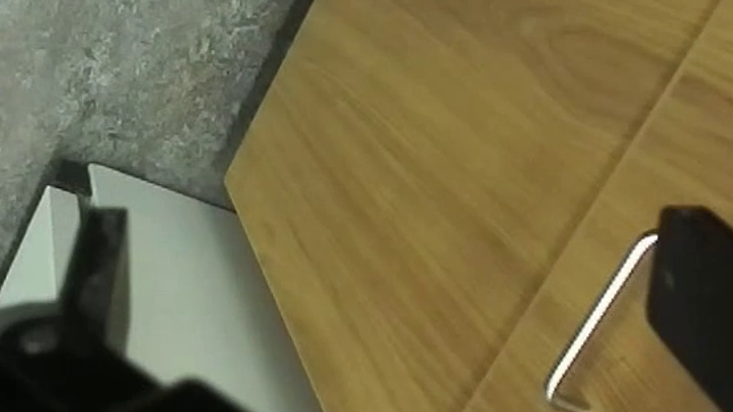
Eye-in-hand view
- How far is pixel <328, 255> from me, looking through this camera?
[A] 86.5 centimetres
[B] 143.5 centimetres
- [A] 86.5 centimetres
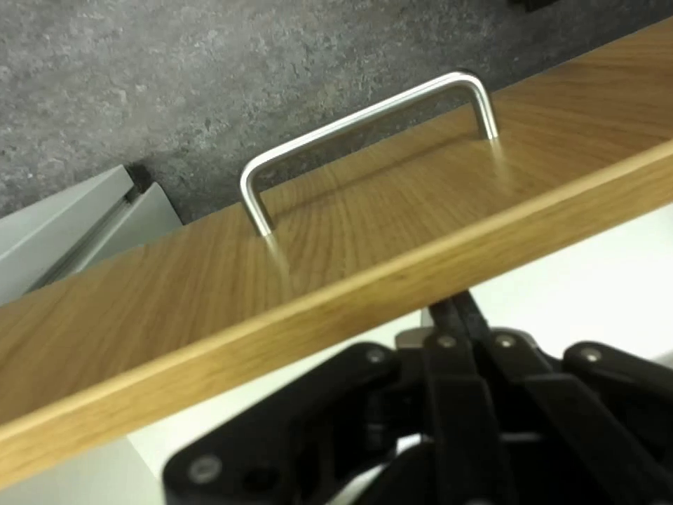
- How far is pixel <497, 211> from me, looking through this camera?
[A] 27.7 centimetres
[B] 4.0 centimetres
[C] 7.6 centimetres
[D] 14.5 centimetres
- [D] 14.5 centimetres
